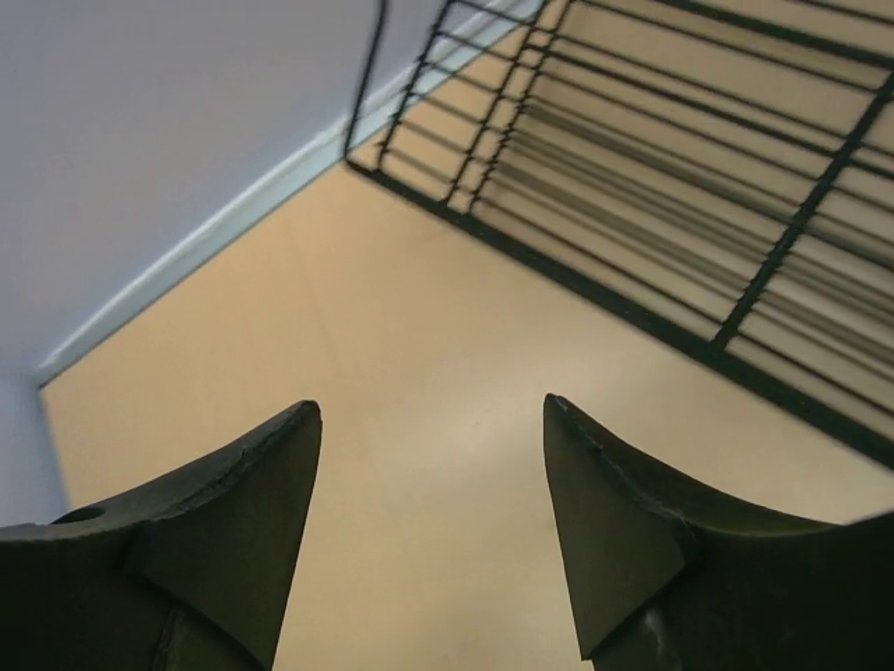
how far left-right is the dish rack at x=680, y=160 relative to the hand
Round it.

Right: 17 cm

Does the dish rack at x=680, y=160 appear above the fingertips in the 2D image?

Yes

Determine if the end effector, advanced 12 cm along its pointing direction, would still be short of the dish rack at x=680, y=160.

Yes

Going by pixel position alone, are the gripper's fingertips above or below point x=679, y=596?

Above

